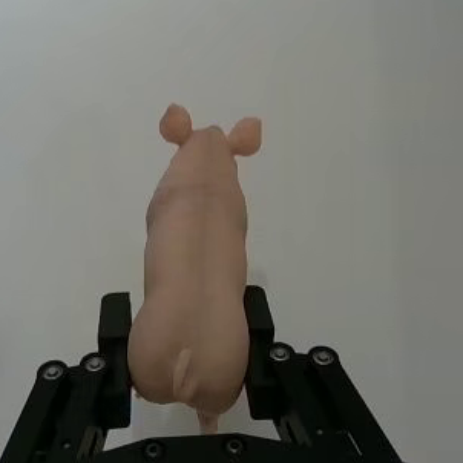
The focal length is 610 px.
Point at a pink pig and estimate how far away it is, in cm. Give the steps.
Position in the image: (192, 249)
Endpoints: (144, 261), (246, 275)
Size in pixels = √((246 - 144)² + (275 - 261)²) = 103 px
Actual size ≈ 2.7 cm
Distance from the camera = focal length × actual size / size in pixels = 610 × 2.7 / 103 = 16.0 cm
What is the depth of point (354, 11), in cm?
37.0
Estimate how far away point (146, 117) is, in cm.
29.4
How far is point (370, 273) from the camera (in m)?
0.242
